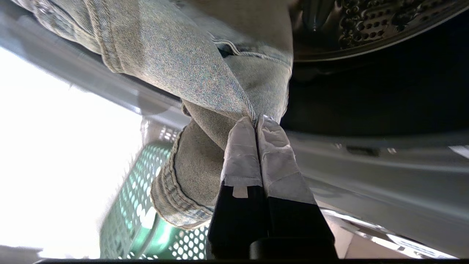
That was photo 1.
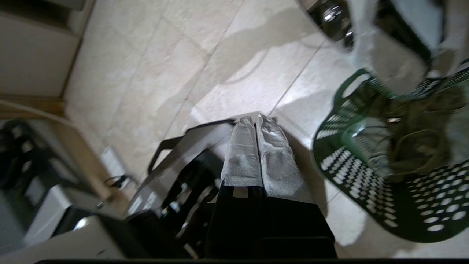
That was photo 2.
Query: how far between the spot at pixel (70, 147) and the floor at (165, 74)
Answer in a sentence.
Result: The actual distance between the spot at pixel (70, 147) and the floor at (165, 74) is close to 81.0 centimeters.
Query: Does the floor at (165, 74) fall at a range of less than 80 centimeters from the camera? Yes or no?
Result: No.
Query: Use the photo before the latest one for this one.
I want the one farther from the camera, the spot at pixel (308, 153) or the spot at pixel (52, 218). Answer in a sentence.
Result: Between the spot at pixel (308, 153) and the spot at pixel (52, 218), the more distant from the lens is the spot at pixel (52, 218).
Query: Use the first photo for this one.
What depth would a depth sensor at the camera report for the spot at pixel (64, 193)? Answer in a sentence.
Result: The camera is separated from the spot at pixel (64, 193) by 60.3 centimeters.
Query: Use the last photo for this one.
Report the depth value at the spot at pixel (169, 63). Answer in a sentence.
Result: In camera coordinates, the spot at pixel (169, 63) has a depth of 109.4 centimeters.
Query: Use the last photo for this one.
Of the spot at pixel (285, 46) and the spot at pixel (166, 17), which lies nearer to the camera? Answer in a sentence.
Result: When the spot at pixel (285, 46) and the spot at pixel (166, 17) are compared by distance to the camera, the closer is the spot at pixel (285, 46).
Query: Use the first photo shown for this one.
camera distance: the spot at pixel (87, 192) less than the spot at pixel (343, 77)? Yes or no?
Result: No.
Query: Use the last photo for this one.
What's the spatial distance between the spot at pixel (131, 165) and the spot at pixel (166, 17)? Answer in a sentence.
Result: The spot at pixel (131, 165) and the spot at pixel (166, 17) sit about 75.6 centimeters from each other.
